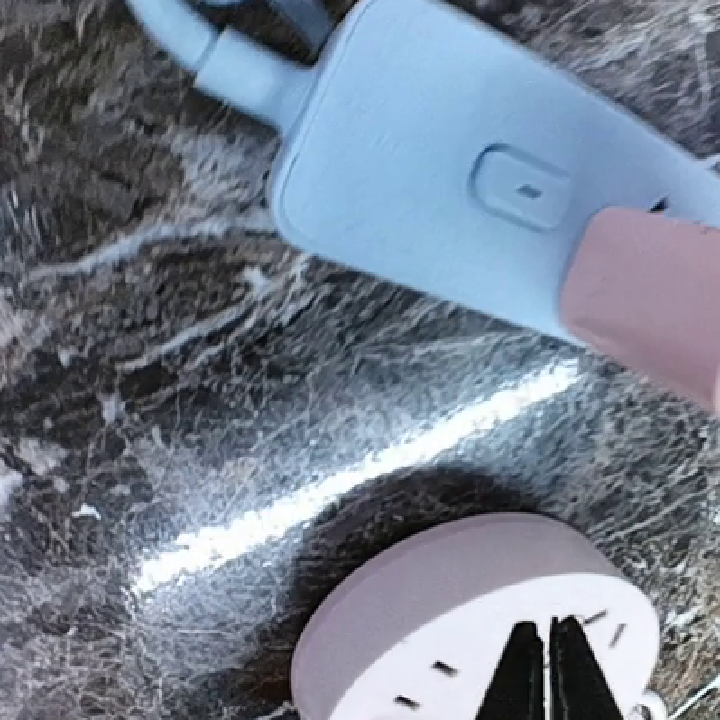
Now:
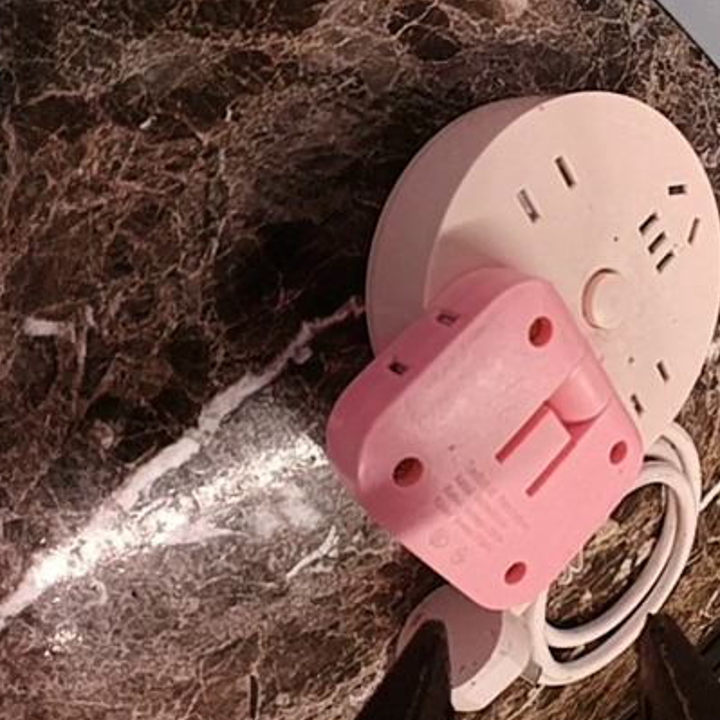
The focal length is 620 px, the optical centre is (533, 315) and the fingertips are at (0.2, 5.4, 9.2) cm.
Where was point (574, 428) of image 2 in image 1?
out of view
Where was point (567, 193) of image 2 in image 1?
[448, 683]
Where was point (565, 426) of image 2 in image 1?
out of view
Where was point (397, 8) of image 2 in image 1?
[261, 492]
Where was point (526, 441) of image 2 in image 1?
out of view
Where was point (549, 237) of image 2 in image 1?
[435, 716]
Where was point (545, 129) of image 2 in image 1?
[414, 653]
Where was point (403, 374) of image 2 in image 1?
out of view
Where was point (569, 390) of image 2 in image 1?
out of view
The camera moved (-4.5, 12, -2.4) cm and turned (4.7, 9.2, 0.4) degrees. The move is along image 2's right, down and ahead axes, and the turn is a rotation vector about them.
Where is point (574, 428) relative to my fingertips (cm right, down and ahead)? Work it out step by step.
Match in image 1: out of view, so can't triangulate
Depth ≈ 13.0 cm
Right of the camera = (x − centre x) × depth / focal length = (574 − 533) × 13.0 / 620 = 0.9 cm
Down from the camera = (y − centre y) × depth / focal length = (428 − 315) × 13.0 / 620 = 2.4 cm
Offset = (right, down, depth) − fingertips = (0.9, 2.4, 13.0) − (0.2, 5.4, 9.2) = (0.7, -3.0, 3.8) cm
Between the fingers? no
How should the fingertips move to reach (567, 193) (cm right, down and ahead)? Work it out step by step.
Match in image 1: (448, 683)
Lens distortion: too large to triangulate
Depth ≈ 13.6 cm
Right of the camera = (x − centre x) × depth / focal length = (567 − 533) × 13.6 / 620 = 0.7 cm
Down from the camera = (y − centre y) × depth / focal length = (193 − 315) × 13.6 / 620 = -2.7 cm
Offset = (right, down, depth) − fingertips = (0.7, -2.7, 13.6) − (0.2, 5.4, 9.2) = (0.5, -8.1, 4.4) cm
Between the fingers? no
